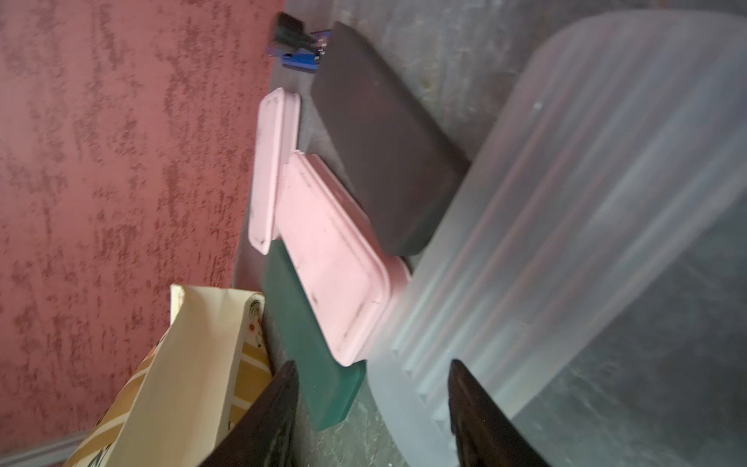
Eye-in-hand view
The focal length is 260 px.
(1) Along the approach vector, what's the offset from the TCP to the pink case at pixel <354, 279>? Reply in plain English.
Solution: The along-axis distance from the fingertips to the pink case at pixel <354, 279> works out to 89 mm.
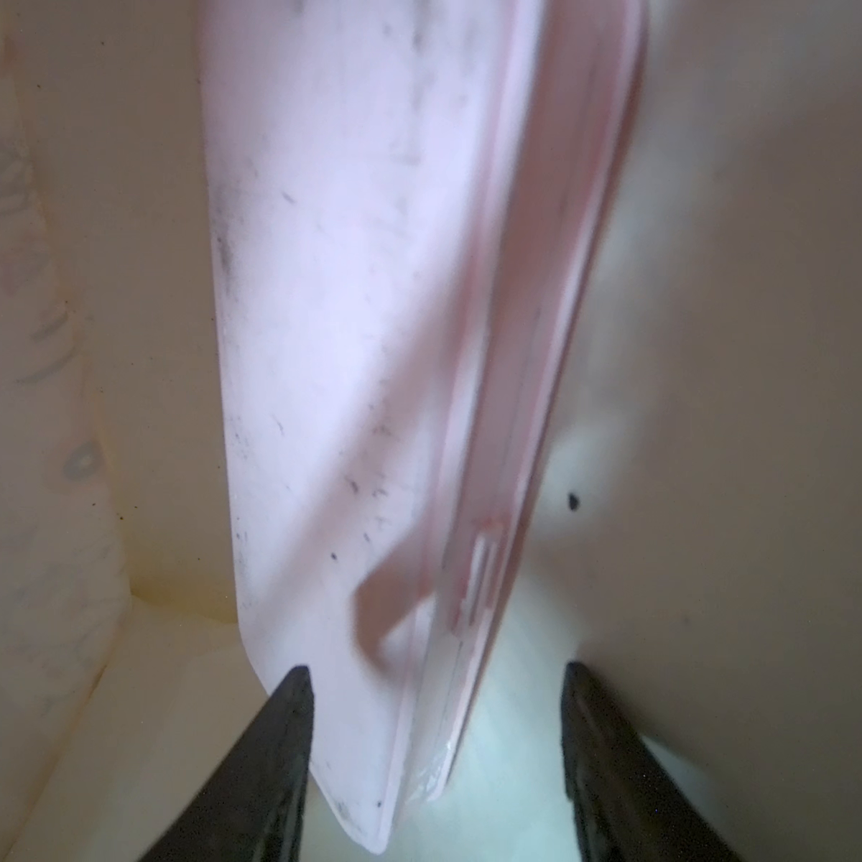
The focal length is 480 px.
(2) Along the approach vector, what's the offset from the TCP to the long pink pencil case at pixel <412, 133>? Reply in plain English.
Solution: The along-axis distance from the fingertips to the long pink pencil case at pixel <412, 133> works out to 6 mm.
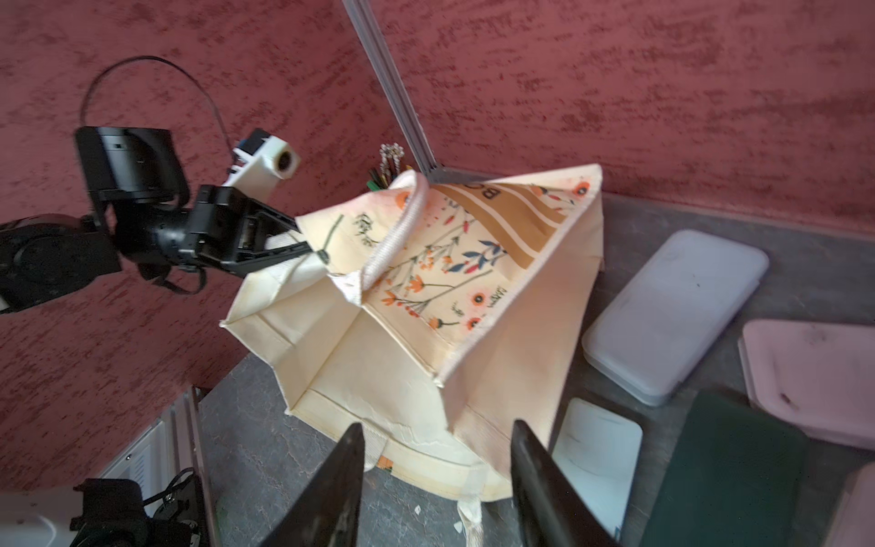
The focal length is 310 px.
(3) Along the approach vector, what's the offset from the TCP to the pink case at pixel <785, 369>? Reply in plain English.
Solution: The along-axis distance from the fingertips to the pink case at pixel <785, 369> works out to 137 mm.
